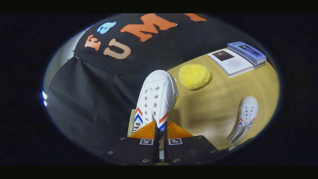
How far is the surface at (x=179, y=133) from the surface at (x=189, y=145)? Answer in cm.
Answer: 3.2 cm
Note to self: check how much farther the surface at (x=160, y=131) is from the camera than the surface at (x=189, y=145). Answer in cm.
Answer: 5.6 cm
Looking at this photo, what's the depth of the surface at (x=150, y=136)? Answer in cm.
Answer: 9.3 cm
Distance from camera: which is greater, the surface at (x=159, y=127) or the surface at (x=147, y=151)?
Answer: The surface at (x=159, y=127)
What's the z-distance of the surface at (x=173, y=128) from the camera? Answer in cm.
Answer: 10.8 cm
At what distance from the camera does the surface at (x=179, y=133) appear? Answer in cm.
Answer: 9.5 cm
